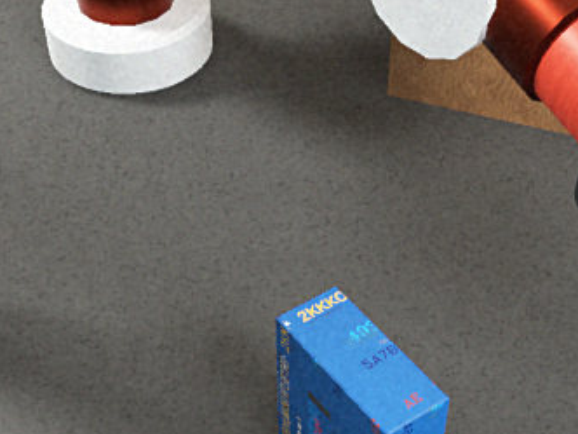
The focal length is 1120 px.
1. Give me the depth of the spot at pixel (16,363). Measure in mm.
505 mm
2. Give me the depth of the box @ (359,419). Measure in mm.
389 mm
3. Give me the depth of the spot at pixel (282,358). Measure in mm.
426 mm
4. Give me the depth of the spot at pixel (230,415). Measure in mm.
482 mm
